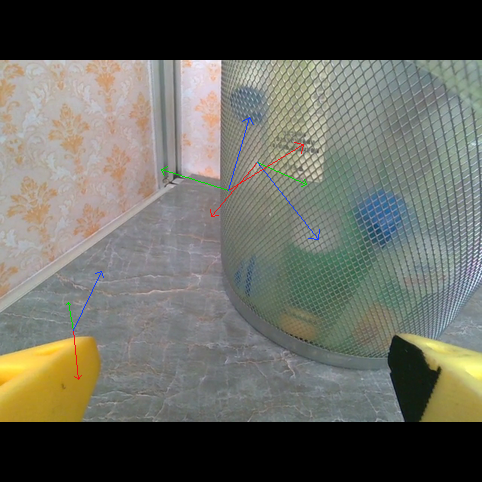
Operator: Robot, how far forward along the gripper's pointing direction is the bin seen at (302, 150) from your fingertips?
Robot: Projected onto the approach axis, the distance from the fingertips to the bin seen at (302, 150) comes to 72 mm.
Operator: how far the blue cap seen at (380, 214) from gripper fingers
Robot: The blue cap seen at (380, 214) lies roughly 92 mm from the fingertips.
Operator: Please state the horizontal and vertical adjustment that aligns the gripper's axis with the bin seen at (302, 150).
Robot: Pointing the fingers straight at the bin seen at (302, 150) calls for a shift of 28 mm right and 50 mm up.
